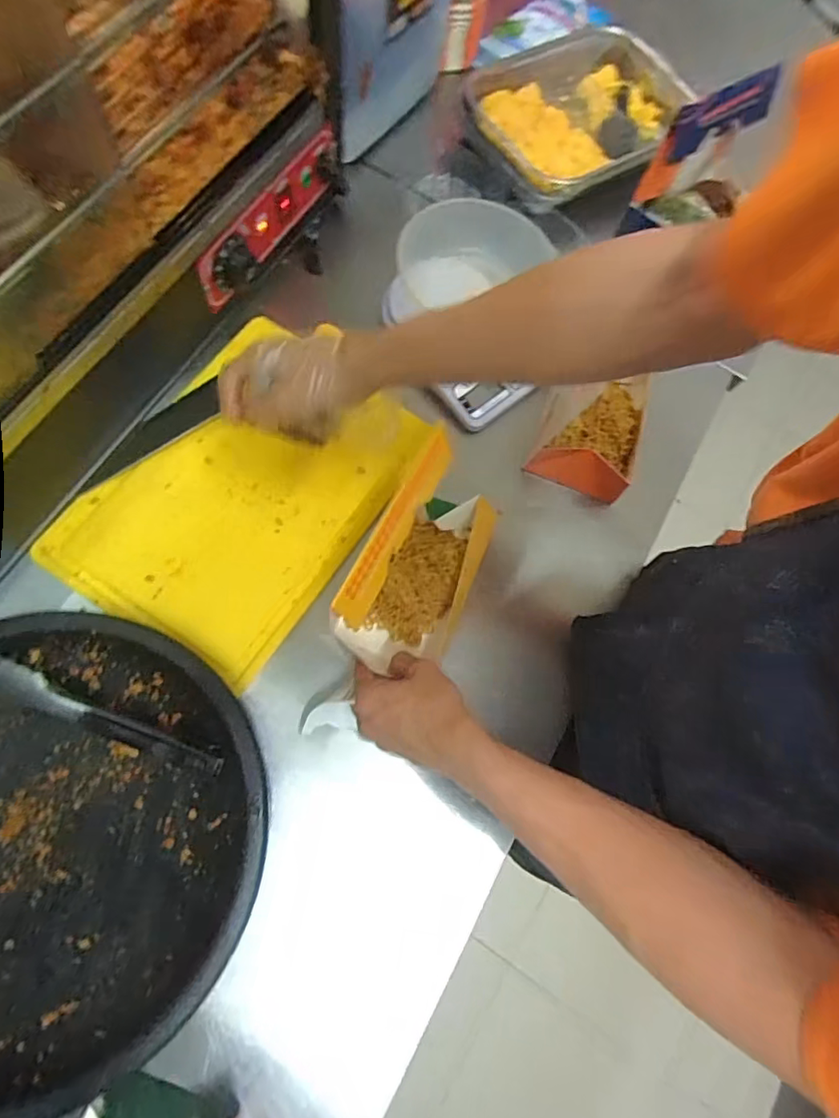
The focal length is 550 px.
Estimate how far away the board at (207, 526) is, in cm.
55.3
